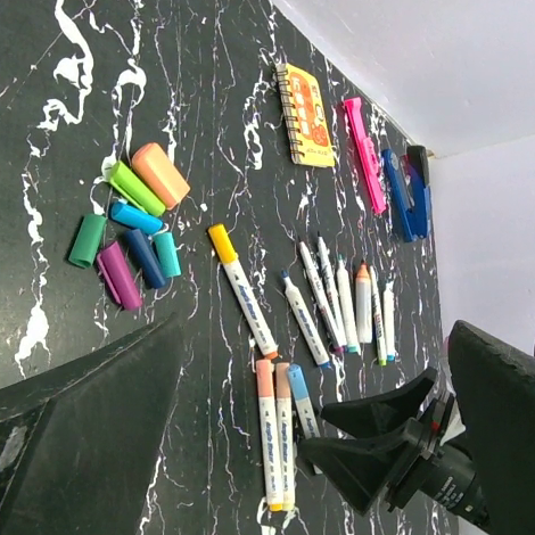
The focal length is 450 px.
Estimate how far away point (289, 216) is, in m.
0.447
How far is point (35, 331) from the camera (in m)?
0.230
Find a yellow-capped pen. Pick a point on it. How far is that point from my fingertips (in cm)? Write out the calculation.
Where the fingertips would meet: pixel (313, 329), depth ≈ 14.9 cm
Yellow-capped pen: pixel (240, 298), depth ≈ 36.1 cm
Ahead = object depth - fingertip depth = 36.1 - 14.9 = 21.2 cm
Right of the fingertips ≈ -6.1 cm
Down from the fingertips ≈ 0.2 cm
Total distance = √(ahead² + right² + down²) = √(21.2² + (-6.1)² + 0.2²) = 22.1 cm
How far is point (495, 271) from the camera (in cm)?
83.8
